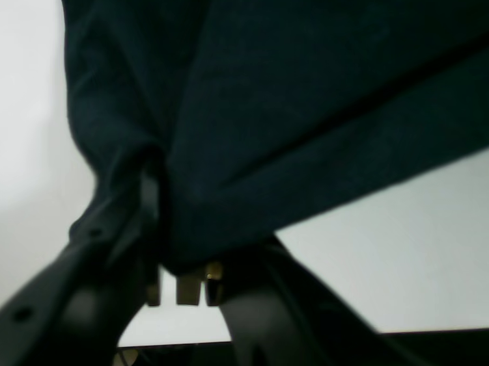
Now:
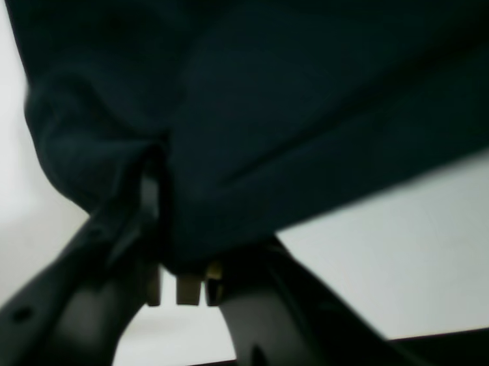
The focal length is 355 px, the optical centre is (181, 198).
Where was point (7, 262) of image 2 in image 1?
[40, 233]
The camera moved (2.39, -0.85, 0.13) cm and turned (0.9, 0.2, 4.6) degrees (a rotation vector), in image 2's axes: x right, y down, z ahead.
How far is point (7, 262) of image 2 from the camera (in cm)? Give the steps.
In image 1: (40, 233)
Lens distortion: small
Without the rotation = (40, 233) rotated by (-0.9, -0.2, -4.6) degrees = (42, 250)
Parallax in x = 42 - 7 = 35 px
Pixels from centre = 42 - 181 = -139 px
Depth = (focal length · move right - pixels from centre · move ahead) / parallax = (355 · 2.39 - (-139) · 0.13) / 35 = (848.45 - (-18.07)) / 35 = 866.52 / 35 = 24.8 cm
